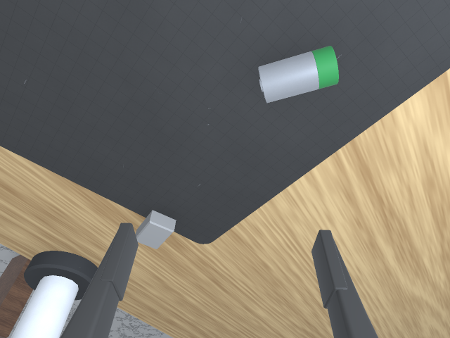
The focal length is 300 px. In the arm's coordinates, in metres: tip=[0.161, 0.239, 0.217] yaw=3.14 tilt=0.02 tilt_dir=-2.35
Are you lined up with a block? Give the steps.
Block: at (155, 229)
Spot straight below the gripper: (227, 106)
Gap right in the picture ≈ -0.074 m
Gap up in the picture ≈ -0.138 m
Picture right, in the arm's axes = (cos(yaw), sin(yaw)) = (cos(3.14), sin(3.14)) = (-1.000, 0.002)
Picture up, in the arm's axes = (-sin(yaw), cos(yaw)) = (-0.002, -1.000)
Move = gap right * picture right + gap up * picture up = -0.074 * (-1.000, 0.002) + (-0.138) * (-0.002, -1.000) = (0.074, 0.138) m
Target = tip + move = (0.161, 0.239) + (0.074, 0.138) = (0.235, 0.377) m
Distance to move = sqrt(0.074^2 + 0.138^2) = 0.157 m
Lined up (within 0.02 m)? 0.157 >= 0.02, so no
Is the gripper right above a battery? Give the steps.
Battery: at (299, 74)
Spot straight below the gripper: (227, 106)
Gap right in the picture ≈ 0.047 m
Gap up in the picture ≈ 0.038 m
Picture right, in the arm's axes = (cos(yaw), sin(yaw)) = (cos(3.14), sin(3.14)) = (-1.000, 0.002)
Picture up, in the arm's axes = (-sin(yaw), cos(yaw)) = (-0.002, -1.000)
Move = gap right * picture right + gap up * picture up = 0.047 * (-1.000, 0.002) + 0.038 * (-0.002, -1.000) = (-0.047, -0.038) m
Target = tip + move = (0.161, 0.239) + (-0.047, -0.038) = (0.114, 0.201) m
Distance to move = sqrt((-0.047)^2 + (-0.038)^2) = 0.060 m
Lined up (within 0.02 m)? 0.060 >= 0.02, so no
